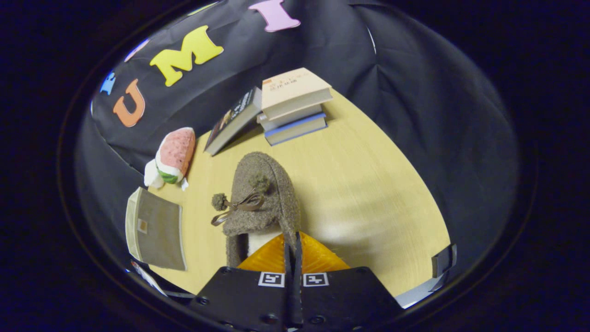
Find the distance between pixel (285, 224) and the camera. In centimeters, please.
12.8
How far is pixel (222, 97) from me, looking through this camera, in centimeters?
57.6
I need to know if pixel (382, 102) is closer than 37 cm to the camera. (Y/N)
N
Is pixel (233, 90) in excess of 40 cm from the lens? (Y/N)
Y
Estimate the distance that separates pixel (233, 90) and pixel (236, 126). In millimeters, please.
371
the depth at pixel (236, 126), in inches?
15.1
